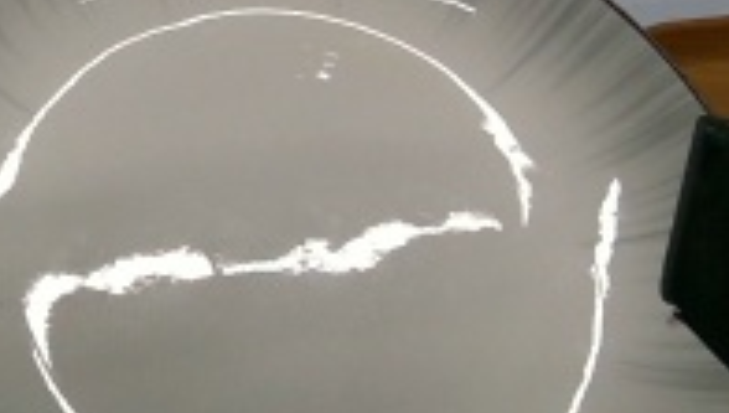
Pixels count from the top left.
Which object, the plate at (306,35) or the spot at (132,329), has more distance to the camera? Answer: The plate at (306,35).
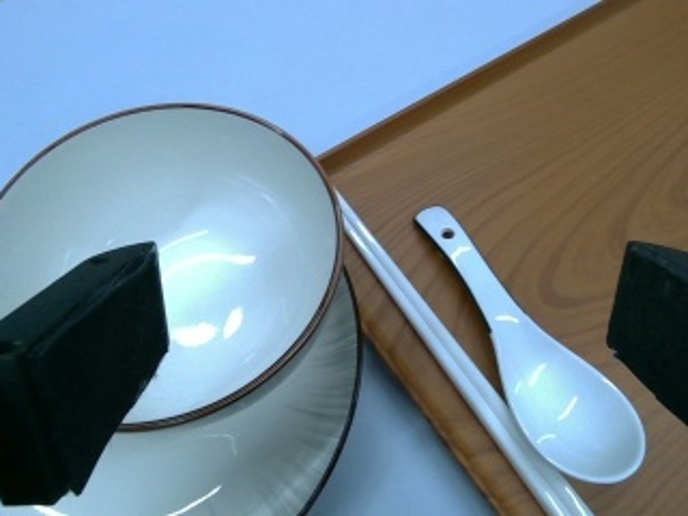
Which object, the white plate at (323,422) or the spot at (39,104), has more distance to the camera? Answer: The spot at (39,104).
